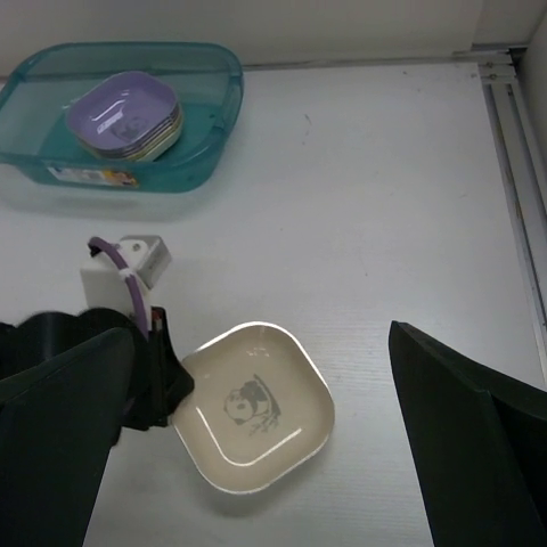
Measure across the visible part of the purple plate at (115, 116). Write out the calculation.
True size ≈ 14.1 cm
Edges: (82, 139), (162, 83)
Size in the image = √((162 − 82)² + (139 − 83)²) = 98 px
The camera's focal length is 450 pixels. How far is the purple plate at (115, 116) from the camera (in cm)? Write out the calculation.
Distance from the camera = focal length × true size ÷ size in the image = 450 × 14.1 ÷ 98 = 64.7 cm
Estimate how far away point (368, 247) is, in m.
0.55
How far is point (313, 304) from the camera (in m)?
0.52
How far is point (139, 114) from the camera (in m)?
0.66
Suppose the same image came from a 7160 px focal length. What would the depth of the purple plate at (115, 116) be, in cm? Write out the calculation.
Distance from the camera = focal length × true size ÷ size in the image = 7160 × 14.1 ÷ 98 = 1030.2 cm
